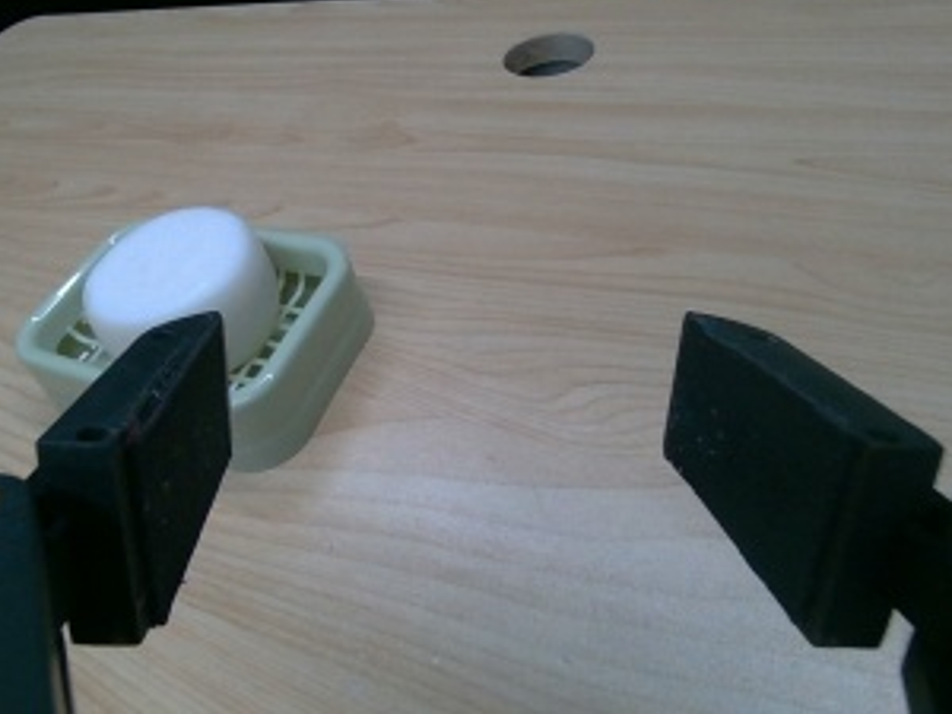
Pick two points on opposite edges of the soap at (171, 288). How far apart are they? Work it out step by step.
Actual size ~ 6.7 cm
Edge pixels: (84, 288), (277, 288)
Size in the image = 277 - 84 = 193 px
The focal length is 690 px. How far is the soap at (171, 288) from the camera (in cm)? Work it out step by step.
Distance from the camera = focal length * actual size / size in the image = 690 * 6.7 / 193 = 24.0 cm
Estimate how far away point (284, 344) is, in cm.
22.6
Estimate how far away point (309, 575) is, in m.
0.205
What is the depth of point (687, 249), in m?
0.260
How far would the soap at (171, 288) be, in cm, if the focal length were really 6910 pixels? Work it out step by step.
Distance from the camera = focal length * actual size / size in the image = 6910 * 6.7 / 193 = 239.9 cm
